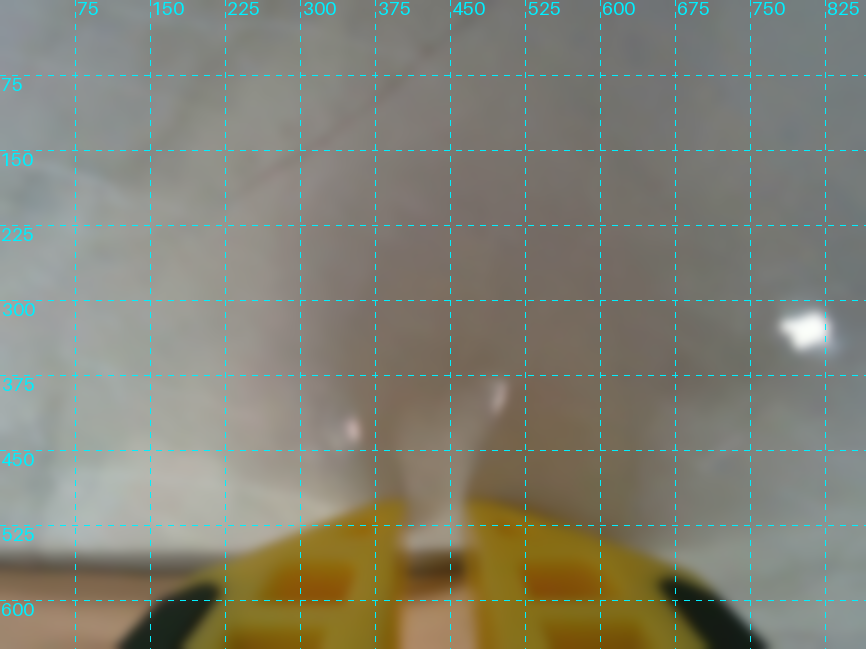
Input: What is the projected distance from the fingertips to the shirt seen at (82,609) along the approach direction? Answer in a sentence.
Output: Along the gripper's pointing direction, the shirt seen at (82,609) lies ahead of the fingertips by 0.012 metres.
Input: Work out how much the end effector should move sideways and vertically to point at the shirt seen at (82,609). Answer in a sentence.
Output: To point right at the shirt seen at (82,609), I need to shift 0.081 metres left and 0.040 metres down.
